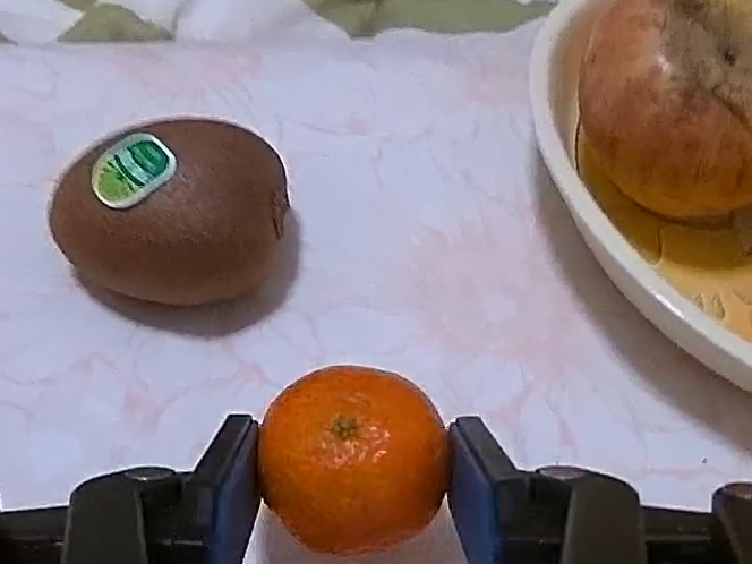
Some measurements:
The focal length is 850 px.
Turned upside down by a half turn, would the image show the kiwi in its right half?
yes

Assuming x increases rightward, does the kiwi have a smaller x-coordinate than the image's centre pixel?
yes

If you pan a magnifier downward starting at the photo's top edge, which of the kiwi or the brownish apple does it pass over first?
the brownish apple

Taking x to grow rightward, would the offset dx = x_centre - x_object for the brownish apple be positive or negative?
negative

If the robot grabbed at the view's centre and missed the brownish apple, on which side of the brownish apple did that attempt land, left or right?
left

